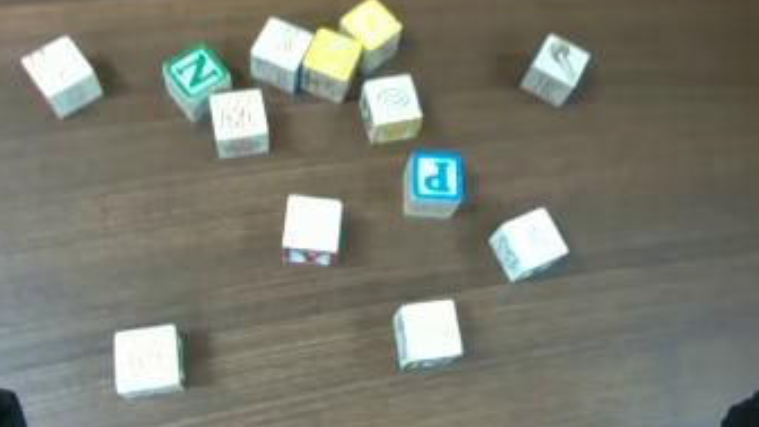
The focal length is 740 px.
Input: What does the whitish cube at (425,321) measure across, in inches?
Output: 1.3 inches
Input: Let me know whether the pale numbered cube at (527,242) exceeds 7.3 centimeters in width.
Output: no
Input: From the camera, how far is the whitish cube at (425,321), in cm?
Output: 39.3 centimeters
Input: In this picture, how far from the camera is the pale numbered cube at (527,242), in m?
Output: 0.419 meters
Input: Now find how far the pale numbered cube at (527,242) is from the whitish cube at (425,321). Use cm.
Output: 7.6 centimeters
